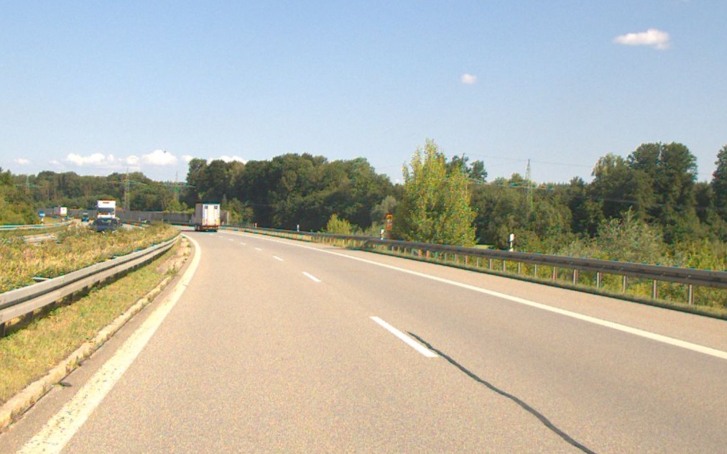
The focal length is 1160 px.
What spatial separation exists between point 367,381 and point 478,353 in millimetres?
2973

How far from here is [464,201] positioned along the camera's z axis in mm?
70158

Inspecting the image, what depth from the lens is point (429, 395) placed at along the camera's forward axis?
10.6m

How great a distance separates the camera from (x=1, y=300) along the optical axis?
11.0 m

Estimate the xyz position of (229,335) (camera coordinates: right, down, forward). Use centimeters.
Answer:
(-186, 144, 1598)

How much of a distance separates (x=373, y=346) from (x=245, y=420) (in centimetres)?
576

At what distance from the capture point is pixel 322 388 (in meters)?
10.9

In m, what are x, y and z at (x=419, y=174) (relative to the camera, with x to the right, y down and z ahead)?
(3.24, -2.96, 68.33)

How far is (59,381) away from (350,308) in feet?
34.9

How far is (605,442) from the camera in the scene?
8.36 metres

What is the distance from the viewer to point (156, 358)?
13083mm

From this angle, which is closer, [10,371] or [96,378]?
[10,371]

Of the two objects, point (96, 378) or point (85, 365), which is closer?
point (96, 378)

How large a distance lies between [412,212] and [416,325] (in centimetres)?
5006

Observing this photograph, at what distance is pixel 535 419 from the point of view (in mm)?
9303

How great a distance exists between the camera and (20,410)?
898 centimetres

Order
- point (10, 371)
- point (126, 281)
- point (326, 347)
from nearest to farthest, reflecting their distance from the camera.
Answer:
1. point (10, 371)
2. point (326, 347)
3. point (126, 281)

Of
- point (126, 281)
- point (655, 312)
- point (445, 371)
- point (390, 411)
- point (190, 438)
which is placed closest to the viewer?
point (190, 438)

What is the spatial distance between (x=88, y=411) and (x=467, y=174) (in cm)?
5996

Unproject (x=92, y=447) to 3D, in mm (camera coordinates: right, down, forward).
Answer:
(-1851, 1439, 7820)

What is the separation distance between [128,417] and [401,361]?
4.61 meters

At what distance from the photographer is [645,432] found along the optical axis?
8848 millimetres
